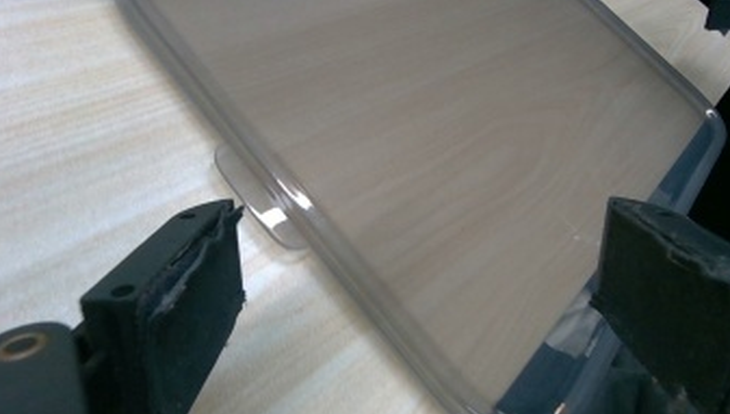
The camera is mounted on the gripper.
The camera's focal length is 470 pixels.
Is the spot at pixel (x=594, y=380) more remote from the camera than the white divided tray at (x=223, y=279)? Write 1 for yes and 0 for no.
Not visible.
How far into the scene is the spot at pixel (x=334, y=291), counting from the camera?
14.8 cm.
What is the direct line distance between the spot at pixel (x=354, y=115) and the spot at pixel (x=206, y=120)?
5.8 cm.
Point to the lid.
(x=412, y=92)
